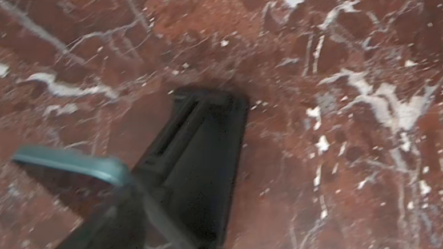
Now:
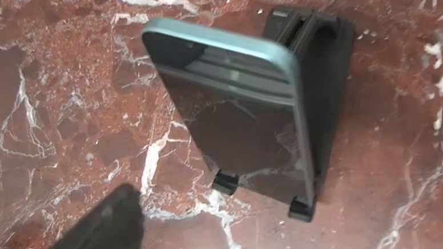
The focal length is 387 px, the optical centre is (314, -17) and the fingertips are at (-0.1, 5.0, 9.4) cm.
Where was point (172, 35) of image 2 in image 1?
[36, 159]
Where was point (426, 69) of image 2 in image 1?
[308, 131]
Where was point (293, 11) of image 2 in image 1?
[191, 92]
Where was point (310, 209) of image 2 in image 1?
out of view
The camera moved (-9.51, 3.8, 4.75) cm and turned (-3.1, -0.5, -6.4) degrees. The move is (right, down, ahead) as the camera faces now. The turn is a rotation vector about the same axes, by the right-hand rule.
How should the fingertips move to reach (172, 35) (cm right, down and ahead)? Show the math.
In image 1: (36, 159)
Lens distortion: small
With the camera's turn undone = (36, 159) rotated by (3.1, 0.5, 6.4) degrees = (30, 103)
Shift in x = 30 - 172 = -142 px
Pixels from centre = 30 - 314 = -284 px
Depth = (focal length × move right - pixels from centre × move ahead) / shift = (387 × (-9.51) - (-284) × 4.75) / (-142) = (-3680.37 - (-1349)) / (-142) = -2331.37 / (-142) = 16.4 cm
Right of the camera = (x - centre x) × depth / focal length = (172 - 314) × 16.4 / 387 = -6.0 cm
Down from the camera = (y - centre y) × depth / focal length = (35 - (-17)) × 16.4 / 387 = 2.2 cm
Offset = (right, down, depth) - fingertips = (-6.0, 2.2, 16.4) - (-0.1, 5.0, 9.4) = (-5.9, -2.8, 7.0) cm
Between the fingers? no
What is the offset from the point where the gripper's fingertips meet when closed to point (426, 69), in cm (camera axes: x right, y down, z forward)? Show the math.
In image 1: (308, 131)
Lens distortion: small
With the camera's turn undone = (308, 131) rotated by (3.1, 0.5, 6.4) degrees = (296, 106)
Shift in x = 296 - 426 = -130 px
Pixels from centre = 296 - 314 = -18 px
Depth = (focal length × move right - pixels from centre × move ahead) / shift = (387 × (-9.51) - (-18) × 4.75) / (-130) = (-3680.37 - (-85.5)) / (-130) = -3594.87 / (-130) = 27.7 cm
Right of the camera ≈ 8.0 cm
Down from the camera ≈ 5.8 cm
Offset = (right, down, depth) - fingertips = (8.0, 5.8, 27.7) - (-0.1, 5.0, 9.4) = (8.1, 0.8, 18.3) cm
Between the fingers? no
